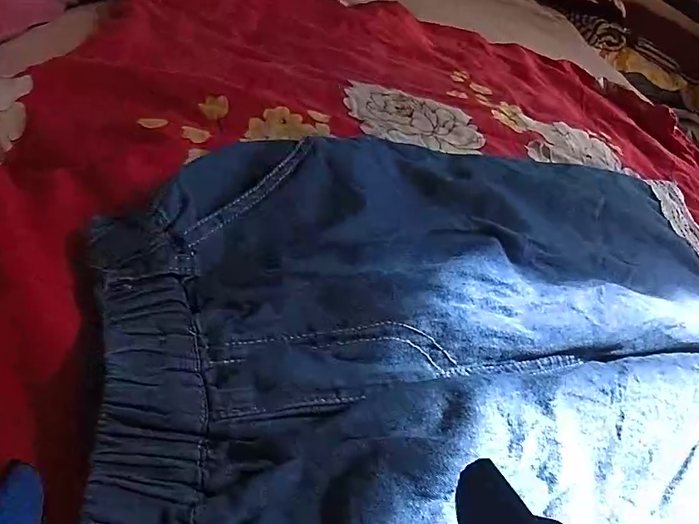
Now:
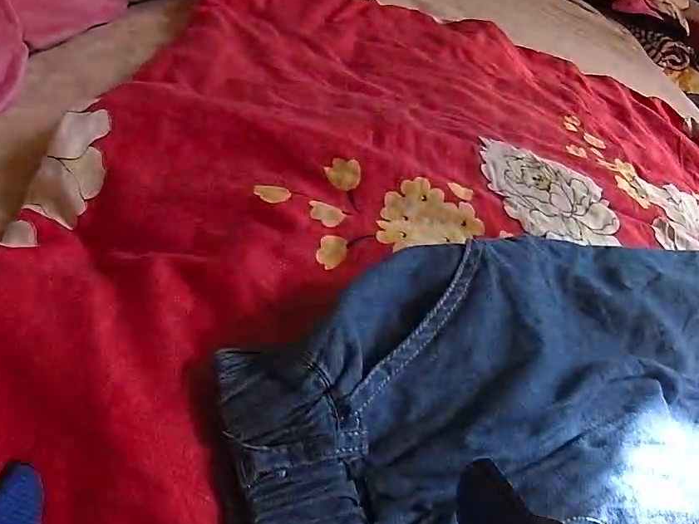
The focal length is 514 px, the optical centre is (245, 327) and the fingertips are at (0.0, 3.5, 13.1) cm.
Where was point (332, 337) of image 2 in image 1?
[169, 191]
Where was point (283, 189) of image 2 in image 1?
[161, 120]
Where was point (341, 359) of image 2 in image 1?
[177, 206]
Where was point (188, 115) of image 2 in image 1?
[95, 76]
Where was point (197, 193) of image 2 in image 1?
[95, 128]
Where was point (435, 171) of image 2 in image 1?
[298, 103]
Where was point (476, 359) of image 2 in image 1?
[301, 212]
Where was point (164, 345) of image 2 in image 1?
[55, 222]
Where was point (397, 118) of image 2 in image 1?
[271, 69]
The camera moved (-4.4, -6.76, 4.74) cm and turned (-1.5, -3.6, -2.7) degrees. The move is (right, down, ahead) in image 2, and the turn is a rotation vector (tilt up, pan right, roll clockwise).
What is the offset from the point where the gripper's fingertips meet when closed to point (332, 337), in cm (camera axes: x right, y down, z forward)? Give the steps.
Same point in image 1: (169, 191)
Lens distortion: small
Corrected for the turn = (169, 191) rotated by (1.5, 3.6, 2.7) degrees = (208, 175)
Shift in y = 175 - 337 = -162 px
Pixels from centre = 175 - 327 = -152 px
Depth = (focal length × move down - pixels from centre × move ahead) / shift = (514 × (-6.76) - (-152) × 4.74) / (-162) = (-3474.64 - (-720.48)) / (-162) = -2754.16 / (-162) = 17.0 cm
Right of the camera = (x - centre x) × depth / focal length = (332 - 245) × 17.0 / 514 = 2.9 cm
Down from the camera = (y - centre y) × depth / focal length = (337 - 327) × 17.0 / 514 = 0.3 cm
Offset = (right, down, depth) - fingertips = (2.9, 0.3, 17.0) - (0.0, 3.5, 13.1) = (2.9, -3.2, 3.9) cm
Would closing now pinch that exact spot? no
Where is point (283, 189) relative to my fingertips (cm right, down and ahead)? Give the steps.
Same point in image 1: (161, 120)
Lens distortion: too large to triangulate
Estimated depth ≈ 23.7 cm
Right of the camera = (x - centre x) × depth / focal length = (283 - 245) × 23.7 / 514 = 1.8 cm
Down from the camera = (y - centre y) × depth / focal length = (189 - 327) × 23.7 / 514 = -6.4 cm
Offset = (right, down, depth) - fingertips = (1.8, -6.4, 23.7) - (0.0, 3.5, 13.1) = (1.8, -9.9, 10.6) cm
Would closing now pinch that exact spot? no
